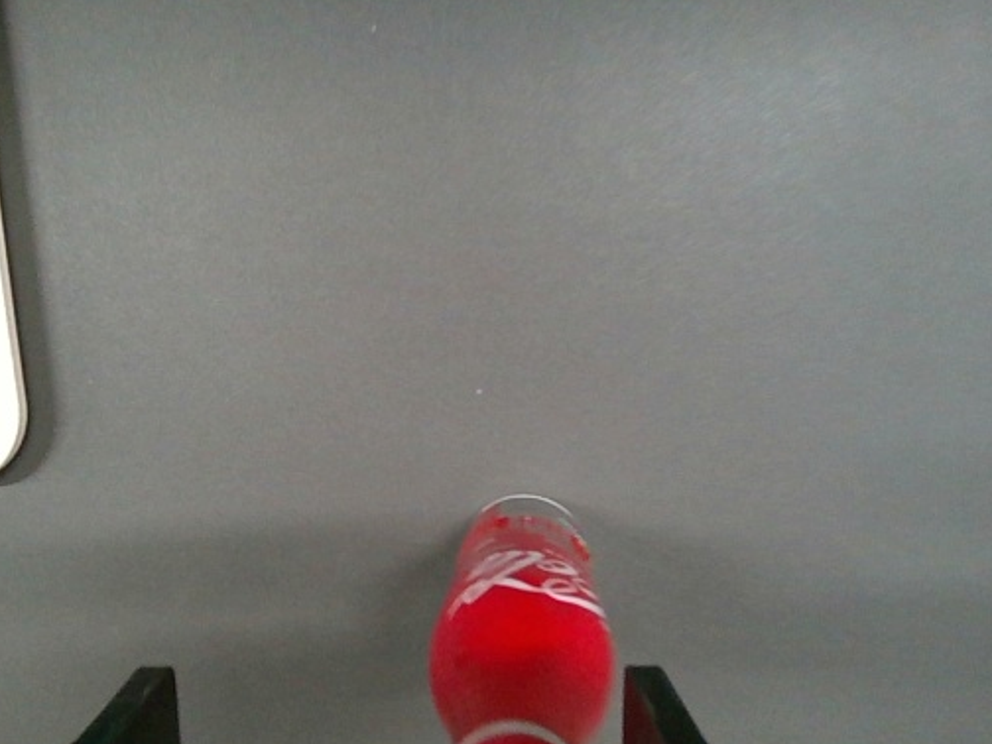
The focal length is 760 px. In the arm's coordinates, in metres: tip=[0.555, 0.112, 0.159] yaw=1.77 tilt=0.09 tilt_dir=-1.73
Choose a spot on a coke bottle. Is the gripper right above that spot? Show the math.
Coke bottle: at (520, 640)
Where the gripper would land: (452, 513)
Error right in the picture ≈ 0.026 m
Error up in the picture ≈ -0.002 m
Picture right, in the arm's axes = (cos(yaw), sin(yaw)) = (cos(1.77), sin(1.77)) = (-0.198, 0.980)
Picture up, in the arm's axes = (-sin(yaw), cos(yaw)) = (-0.980, -0.198)
Move = error right * picture right + error up * picture up = 0.026 * (-0.198, 0.980) + (-0.002) * (-0.980, -0.198) = (-0.003, 0.026) m
New position = tip + move = (0.555, 0.112) + (-0.003, 0.026) = (0.552, 0.138) m
Length of the move = sqrt((-0.003)^2 + 0.026^2) = 0.026 m
Lined up (within 0.02 m)? 0.026 >= 0.02, so no
